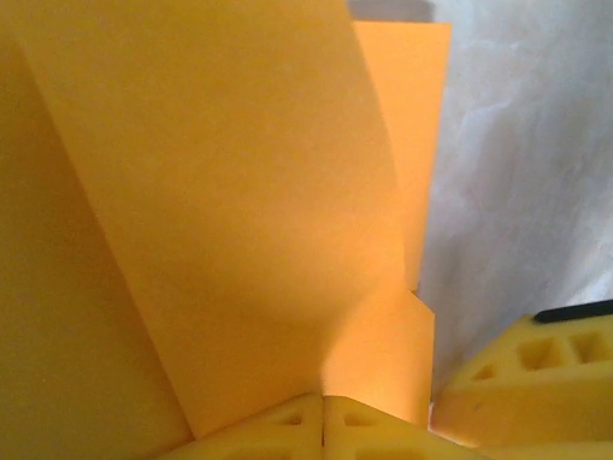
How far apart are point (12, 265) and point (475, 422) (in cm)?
10.9

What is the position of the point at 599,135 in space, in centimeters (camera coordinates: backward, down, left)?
(-15.6, -3.2, -9.8)

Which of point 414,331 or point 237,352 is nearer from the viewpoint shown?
point 237,352

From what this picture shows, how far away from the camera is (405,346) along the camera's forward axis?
104 millimetres

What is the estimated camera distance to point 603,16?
133mm

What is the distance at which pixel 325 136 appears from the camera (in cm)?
7.1

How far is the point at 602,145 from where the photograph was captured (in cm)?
16.2

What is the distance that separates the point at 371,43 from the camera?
0.073m

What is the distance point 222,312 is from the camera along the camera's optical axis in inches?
2.67

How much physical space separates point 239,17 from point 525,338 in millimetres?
107

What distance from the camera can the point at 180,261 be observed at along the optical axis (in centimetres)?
6.1

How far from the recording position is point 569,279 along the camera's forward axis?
178 mm

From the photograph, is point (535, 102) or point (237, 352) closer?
point (237, 352)

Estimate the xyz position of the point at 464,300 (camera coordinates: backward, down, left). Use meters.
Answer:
(-0.122, 0.018, -0.041)

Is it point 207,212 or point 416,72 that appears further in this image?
point 416,72

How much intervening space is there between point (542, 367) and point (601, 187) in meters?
0.089

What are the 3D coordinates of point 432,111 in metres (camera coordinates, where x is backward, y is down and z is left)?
(-0.089, -0.022, -0.024)

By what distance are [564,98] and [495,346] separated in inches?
2.79

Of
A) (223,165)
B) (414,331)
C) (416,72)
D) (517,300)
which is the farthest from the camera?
(517,300)

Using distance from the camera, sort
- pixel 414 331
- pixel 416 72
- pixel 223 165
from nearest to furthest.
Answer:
1. pixel 223 165
2. pixel 416 72
3. pixel 414 331

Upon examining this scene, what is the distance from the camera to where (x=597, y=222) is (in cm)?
18.2

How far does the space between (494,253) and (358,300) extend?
0.057 meters

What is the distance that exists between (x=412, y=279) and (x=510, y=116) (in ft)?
0.153
